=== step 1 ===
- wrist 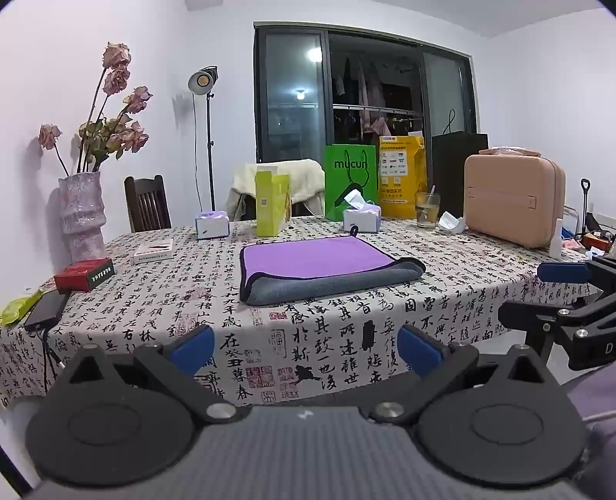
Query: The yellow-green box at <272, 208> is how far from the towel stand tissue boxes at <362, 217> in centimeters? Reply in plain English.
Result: approx 25.1 centimeters
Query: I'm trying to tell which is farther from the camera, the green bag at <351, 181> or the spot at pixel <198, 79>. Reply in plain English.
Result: My answer is the spot at pixel <198, 79>.
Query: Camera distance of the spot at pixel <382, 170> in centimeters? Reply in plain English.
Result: Roughly 100.6 centimeters.
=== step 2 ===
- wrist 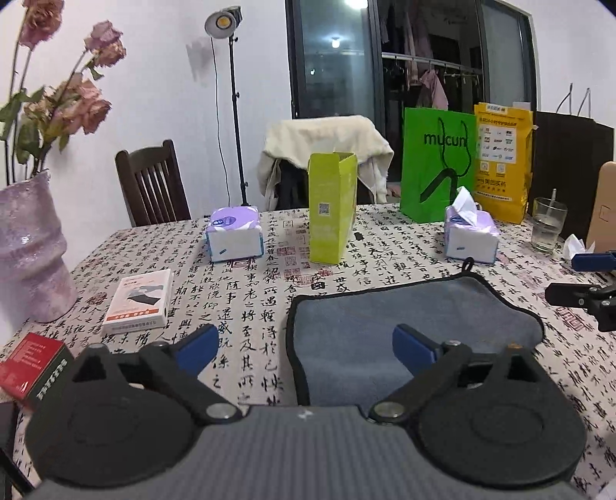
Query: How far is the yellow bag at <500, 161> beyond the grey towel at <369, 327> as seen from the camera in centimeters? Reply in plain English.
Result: 26.1 centimeters behind.
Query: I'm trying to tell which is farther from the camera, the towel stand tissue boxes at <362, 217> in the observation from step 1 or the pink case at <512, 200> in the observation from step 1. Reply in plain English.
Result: It's the towel stand tissue boxes.
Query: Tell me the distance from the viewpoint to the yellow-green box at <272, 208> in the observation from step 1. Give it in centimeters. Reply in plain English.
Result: Around 78.0 centimeters.
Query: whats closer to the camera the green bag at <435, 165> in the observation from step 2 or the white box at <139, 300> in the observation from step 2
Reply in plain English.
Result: The white box is closer to the camera.
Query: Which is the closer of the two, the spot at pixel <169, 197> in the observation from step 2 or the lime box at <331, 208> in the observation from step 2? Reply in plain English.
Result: The nearer one is the lime box at <331, 208> in the observation from step 2.
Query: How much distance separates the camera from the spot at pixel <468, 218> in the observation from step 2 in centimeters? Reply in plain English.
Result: Its depth is about 45.3 centimeters.
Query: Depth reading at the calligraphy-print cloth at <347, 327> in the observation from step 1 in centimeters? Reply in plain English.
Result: 36.4 centimeters.
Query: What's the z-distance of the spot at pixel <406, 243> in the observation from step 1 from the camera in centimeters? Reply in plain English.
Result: 67.7 centimeters from the camera.
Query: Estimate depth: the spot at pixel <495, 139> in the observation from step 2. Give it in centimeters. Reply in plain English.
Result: It's about 56.4 centimeters away.
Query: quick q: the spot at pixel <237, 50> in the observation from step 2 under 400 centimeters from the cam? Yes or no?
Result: Yes
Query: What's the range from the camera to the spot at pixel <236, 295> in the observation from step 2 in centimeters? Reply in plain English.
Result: That's 41.4 centimeters.
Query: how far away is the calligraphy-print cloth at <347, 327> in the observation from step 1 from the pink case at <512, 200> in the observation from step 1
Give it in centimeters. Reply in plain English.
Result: The distance is about 58.8 centimeters.
